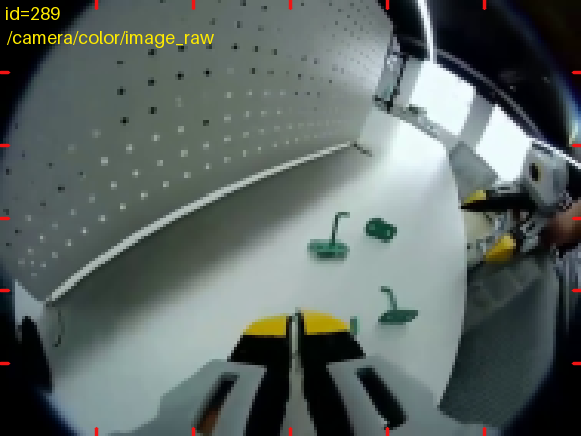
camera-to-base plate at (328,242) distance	209 millimeters
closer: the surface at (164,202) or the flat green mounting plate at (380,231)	the surface at (164,202)
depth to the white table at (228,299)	152 millimeters
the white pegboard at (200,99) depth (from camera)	132 millimeters
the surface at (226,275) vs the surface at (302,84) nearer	the surface at (226,275)
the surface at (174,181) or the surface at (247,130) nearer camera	the surface at (174,181)
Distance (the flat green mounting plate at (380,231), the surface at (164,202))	258 millimeters
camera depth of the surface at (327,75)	225 millimeters
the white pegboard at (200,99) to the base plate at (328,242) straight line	197 millimeters
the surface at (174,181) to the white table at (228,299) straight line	128 millimeters
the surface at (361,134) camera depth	560 millimeters
